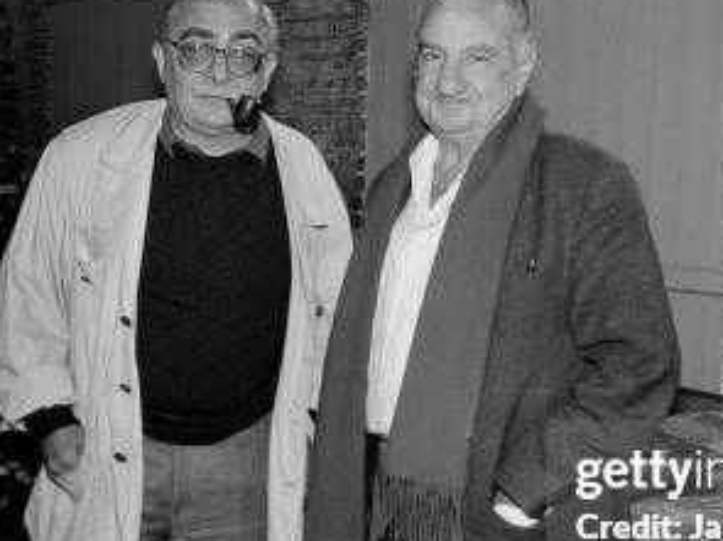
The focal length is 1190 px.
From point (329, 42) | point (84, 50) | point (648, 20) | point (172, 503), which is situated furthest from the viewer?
point (84, 50)

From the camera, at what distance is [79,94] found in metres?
6.93

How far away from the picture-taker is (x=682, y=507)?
7.66 ft

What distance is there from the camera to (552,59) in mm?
4306

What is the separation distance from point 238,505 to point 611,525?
0.80 m

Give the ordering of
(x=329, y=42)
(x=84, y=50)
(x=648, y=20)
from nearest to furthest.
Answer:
(x=648, y=20)
(x=329, y=42)
(x=84, y=50)

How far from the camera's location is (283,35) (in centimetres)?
554

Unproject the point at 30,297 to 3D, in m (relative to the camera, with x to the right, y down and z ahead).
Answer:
(-0.64, 0.05, 2.33)

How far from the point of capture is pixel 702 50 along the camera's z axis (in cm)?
384

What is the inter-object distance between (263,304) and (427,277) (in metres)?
0.48

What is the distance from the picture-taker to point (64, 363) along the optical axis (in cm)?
235

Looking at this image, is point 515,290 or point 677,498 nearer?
point 515,290

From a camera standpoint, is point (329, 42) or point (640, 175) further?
point (329, 42)

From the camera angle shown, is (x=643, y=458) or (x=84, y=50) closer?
(x=643, y=458)

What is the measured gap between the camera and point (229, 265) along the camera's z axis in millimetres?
2327

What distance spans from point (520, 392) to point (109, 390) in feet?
2.70

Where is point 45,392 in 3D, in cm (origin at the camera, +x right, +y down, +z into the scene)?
(-61, 24, 230)

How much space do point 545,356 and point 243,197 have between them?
0.78 metres

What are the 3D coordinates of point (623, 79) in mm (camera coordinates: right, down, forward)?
(902, -656, 4076)

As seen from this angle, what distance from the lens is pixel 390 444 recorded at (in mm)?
1936

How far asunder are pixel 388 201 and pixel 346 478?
1.66 ft

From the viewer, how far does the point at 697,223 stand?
3888 mm

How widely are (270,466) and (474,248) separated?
29.2 inches
